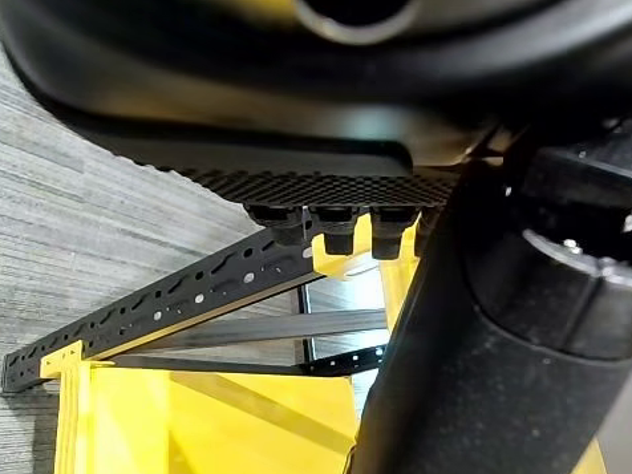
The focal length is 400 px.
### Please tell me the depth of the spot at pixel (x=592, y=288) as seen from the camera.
About 0.045 m

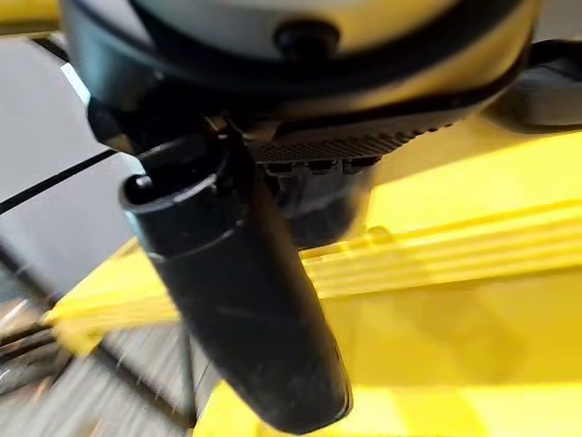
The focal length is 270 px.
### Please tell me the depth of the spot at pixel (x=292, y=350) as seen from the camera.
About 0.069 m

